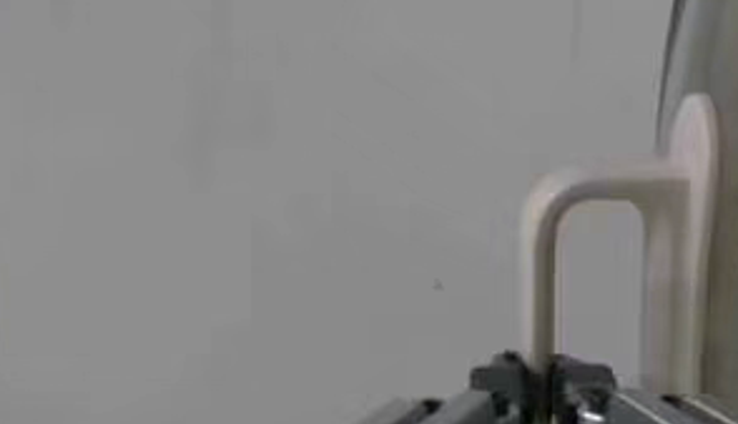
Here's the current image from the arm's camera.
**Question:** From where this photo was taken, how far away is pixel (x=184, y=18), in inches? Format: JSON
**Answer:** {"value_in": 19.9}

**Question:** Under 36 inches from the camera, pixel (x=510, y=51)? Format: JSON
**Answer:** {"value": true}

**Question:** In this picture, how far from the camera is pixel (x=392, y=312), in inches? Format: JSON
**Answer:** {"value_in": 20.5}

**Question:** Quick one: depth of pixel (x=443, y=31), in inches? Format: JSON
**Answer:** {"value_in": 19.3}

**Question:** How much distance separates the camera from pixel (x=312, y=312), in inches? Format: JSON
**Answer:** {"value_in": 20.7}

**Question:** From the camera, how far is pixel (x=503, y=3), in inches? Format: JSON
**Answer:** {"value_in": 19.0}

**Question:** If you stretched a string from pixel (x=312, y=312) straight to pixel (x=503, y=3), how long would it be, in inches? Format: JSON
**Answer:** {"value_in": 8.7}

